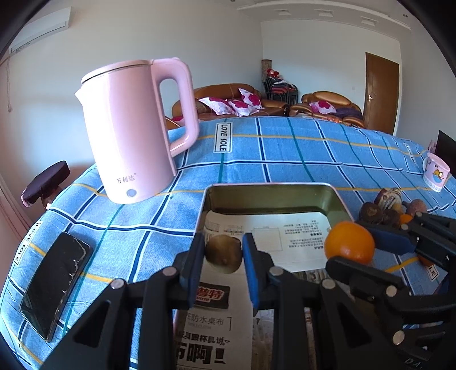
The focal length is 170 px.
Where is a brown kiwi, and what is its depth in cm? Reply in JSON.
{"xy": [222, 251], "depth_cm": 11.0}
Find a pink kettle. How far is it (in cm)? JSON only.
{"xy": [119, 96], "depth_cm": 17.5}
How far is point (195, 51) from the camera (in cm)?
207.3
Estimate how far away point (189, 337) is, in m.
0.099
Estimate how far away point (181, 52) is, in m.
1.922
